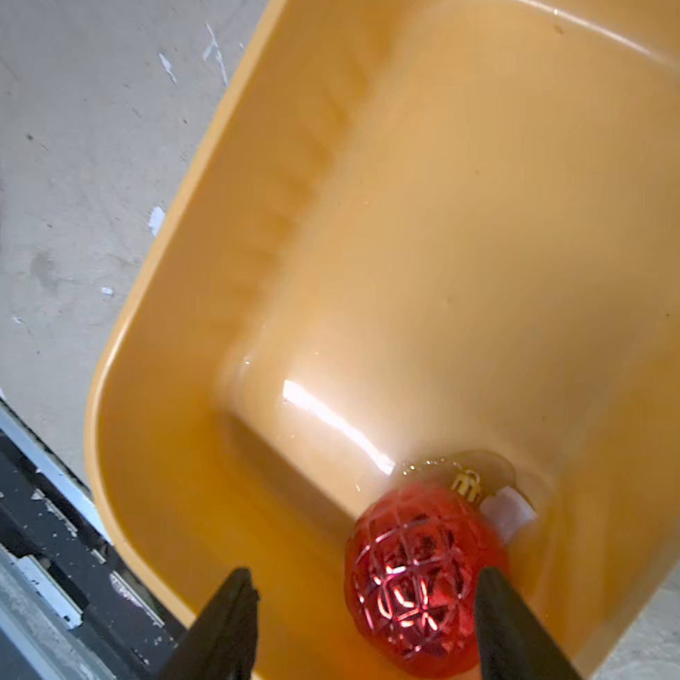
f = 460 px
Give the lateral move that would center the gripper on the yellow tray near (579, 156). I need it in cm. right: 7.9 cm
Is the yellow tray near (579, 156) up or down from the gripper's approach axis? up
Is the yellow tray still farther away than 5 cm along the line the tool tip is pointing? yes
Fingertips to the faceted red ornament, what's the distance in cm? 5.0 cm
